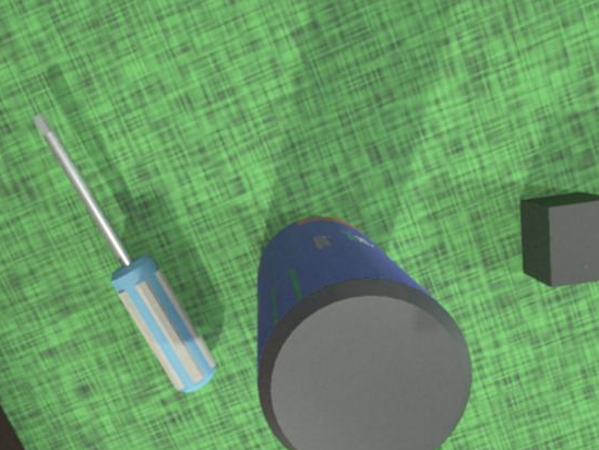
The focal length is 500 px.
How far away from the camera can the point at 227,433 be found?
28.2 cm

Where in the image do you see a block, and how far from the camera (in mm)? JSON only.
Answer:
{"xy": [568, 238], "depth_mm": 249}

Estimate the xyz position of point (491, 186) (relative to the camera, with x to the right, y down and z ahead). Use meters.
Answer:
(0.100, -0.020, 0.269)

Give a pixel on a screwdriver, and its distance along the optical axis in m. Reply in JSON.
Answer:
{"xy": [142, 287], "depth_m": 0.237}

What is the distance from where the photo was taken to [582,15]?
25.8 cm

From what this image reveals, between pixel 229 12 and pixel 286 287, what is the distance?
0.149 metres

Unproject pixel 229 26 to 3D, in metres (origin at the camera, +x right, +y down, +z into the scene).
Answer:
(-0.035, -0.098, 0.243)

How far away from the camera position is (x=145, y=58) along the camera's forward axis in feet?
0.795

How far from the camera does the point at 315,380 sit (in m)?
0.148

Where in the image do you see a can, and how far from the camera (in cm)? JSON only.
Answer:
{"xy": [354, 354], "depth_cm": 14.8}

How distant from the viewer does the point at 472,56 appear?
256mm

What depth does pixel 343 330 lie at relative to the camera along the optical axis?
0.480ft

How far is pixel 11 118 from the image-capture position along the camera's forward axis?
0.241 metres

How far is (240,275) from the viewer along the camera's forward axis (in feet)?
0.873
